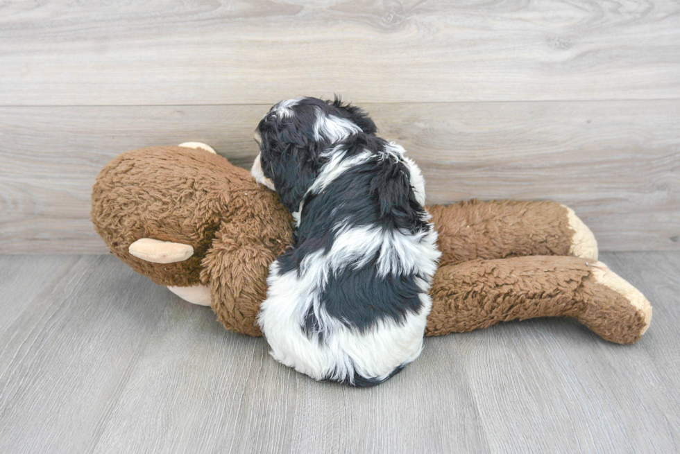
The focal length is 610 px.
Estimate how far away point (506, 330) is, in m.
0.649
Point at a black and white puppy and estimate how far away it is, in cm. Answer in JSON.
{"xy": [345, 245], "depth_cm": 54.4}
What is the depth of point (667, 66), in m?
0.680
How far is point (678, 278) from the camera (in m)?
0.732
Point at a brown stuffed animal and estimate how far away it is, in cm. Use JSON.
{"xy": [250, 230], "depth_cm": 59.6}
